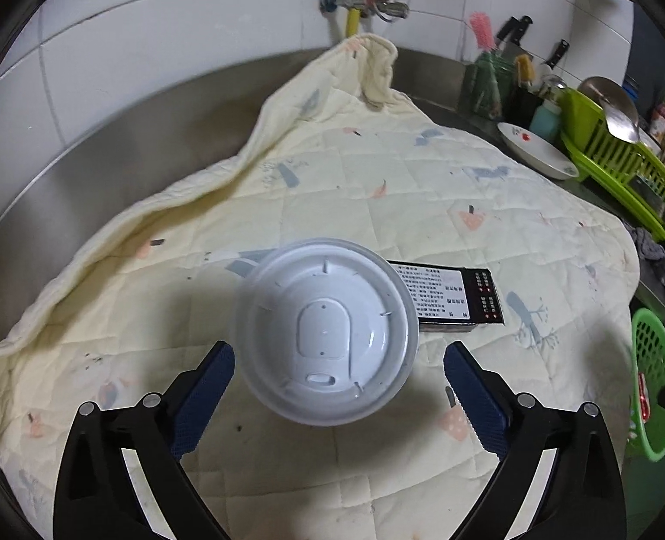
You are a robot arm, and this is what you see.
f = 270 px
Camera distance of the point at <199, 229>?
20.6 cm.
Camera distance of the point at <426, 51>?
42.1 cm.
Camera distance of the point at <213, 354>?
9.3 cm.
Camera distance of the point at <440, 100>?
48.2 cm.
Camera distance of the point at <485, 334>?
15.5 cm.
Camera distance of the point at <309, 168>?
26.6 cm.
